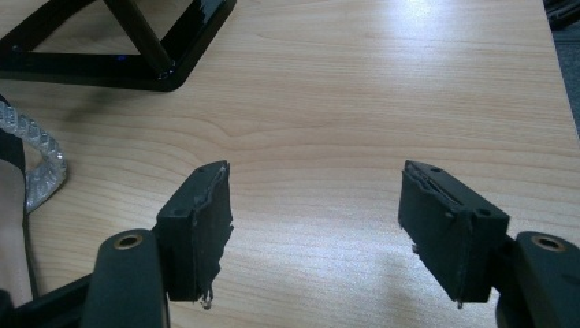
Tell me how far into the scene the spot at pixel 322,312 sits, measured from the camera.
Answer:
Roughly 13.3 cm from the viewpoint.
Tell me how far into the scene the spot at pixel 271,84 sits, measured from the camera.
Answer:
Roughly 22.0 cm from the viewpoint.
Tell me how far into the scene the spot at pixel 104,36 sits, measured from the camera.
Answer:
Roughly 31.5 cm from the viewpoint.
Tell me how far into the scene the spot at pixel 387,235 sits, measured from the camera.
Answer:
Roughly 14.5 cm from the viewpoint.
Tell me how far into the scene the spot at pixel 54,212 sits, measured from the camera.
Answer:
Roughly 19.5 cm from the viewpoint.
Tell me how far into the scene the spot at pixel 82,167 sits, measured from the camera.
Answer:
Roughly 21.2 cm from the viewpoint.
